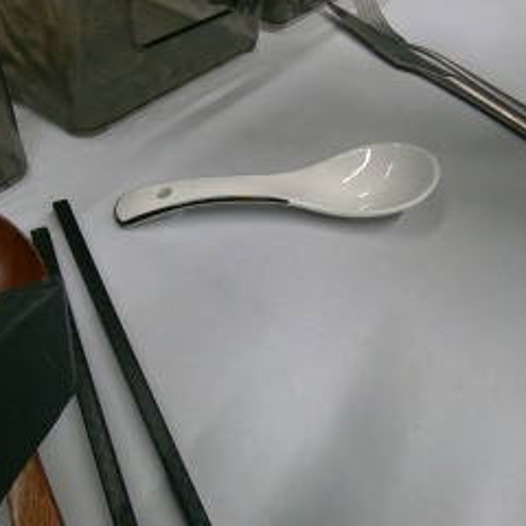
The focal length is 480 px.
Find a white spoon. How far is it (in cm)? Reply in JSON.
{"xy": [371, 180], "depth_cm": 21.1}
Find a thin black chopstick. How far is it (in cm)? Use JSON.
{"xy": [185, 489], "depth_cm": 12.4}
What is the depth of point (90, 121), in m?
0.218
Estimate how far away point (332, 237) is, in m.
0.200
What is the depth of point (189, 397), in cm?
14.5
